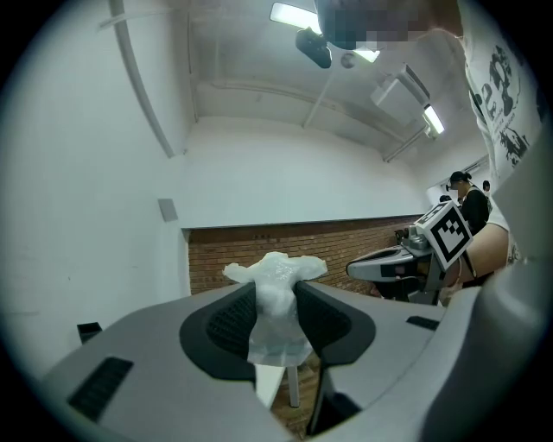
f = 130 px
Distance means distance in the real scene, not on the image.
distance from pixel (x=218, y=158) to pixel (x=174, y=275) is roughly 1.54 m
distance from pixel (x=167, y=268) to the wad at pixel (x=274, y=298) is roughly 1.52 m
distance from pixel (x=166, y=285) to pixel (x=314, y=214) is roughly 1.93 m
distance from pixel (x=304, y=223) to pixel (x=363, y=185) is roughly 1.52 m
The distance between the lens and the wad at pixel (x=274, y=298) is 0.10 m.
